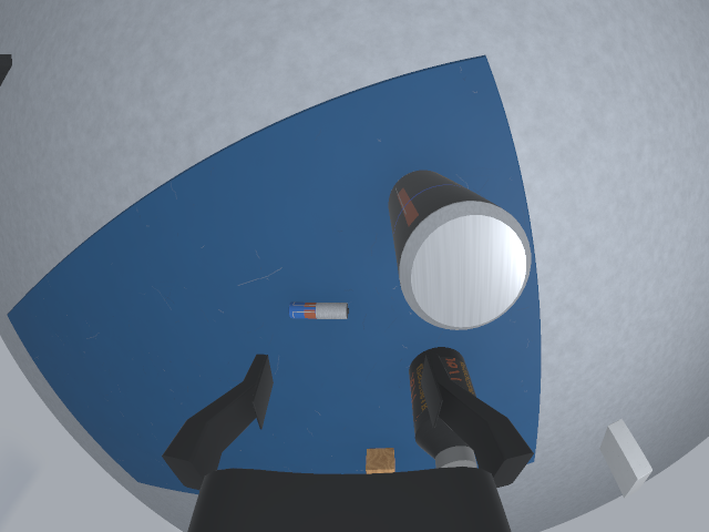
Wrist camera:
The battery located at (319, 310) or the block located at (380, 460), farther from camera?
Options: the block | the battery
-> the block
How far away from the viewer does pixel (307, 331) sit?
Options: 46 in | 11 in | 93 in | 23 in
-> 11 in
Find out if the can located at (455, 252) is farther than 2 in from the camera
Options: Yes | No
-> Yes
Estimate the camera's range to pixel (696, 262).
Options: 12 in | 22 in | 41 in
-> 41 in
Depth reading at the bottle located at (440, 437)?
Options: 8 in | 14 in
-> 8 in
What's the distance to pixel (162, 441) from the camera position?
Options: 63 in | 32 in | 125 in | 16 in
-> 16 in
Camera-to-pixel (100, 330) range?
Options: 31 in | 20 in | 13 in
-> 13 in
